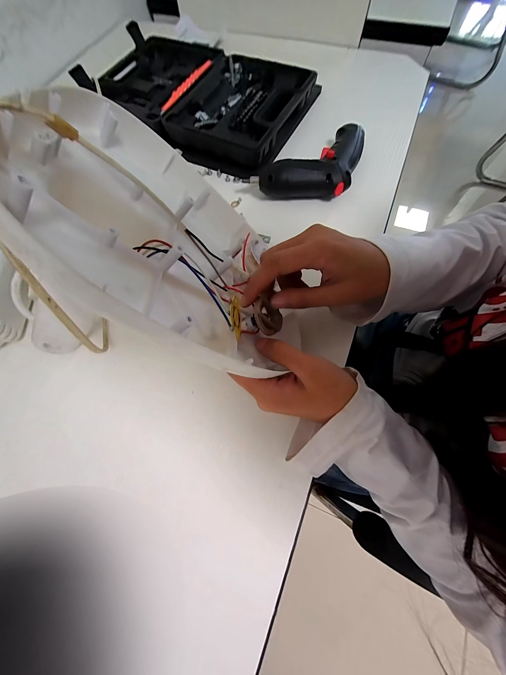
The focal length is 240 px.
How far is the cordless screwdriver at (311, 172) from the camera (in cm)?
32.8
